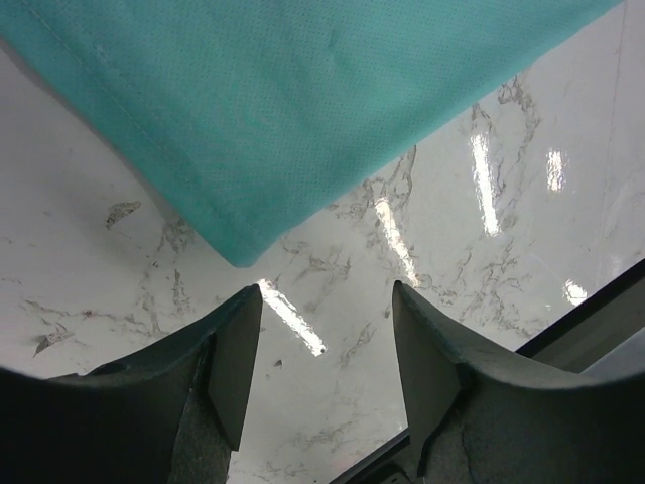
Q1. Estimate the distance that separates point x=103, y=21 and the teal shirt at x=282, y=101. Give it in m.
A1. 0.058

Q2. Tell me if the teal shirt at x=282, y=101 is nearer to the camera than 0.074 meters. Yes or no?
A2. No.

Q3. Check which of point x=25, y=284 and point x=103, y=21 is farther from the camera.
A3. point x=25, y=284

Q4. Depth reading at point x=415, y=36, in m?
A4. 0.151

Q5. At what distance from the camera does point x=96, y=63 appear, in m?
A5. 0.113

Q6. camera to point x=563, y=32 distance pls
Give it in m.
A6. 0.173

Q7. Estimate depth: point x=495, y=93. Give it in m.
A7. 0.184

